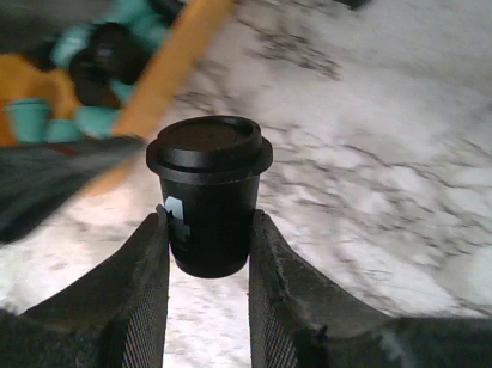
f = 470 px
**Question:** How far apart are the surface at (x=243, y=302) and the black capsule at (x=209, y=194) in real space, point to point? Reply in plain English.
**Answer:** 22.0 centimetres or so.

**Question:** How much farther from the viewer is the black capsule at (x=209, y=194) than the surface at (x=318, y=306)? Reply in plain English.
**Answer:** 4.9 centimetres.

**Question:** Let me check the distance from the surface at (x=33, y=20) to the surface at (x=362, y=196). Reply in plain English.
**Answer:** That's roughly 22.3 centimetres.

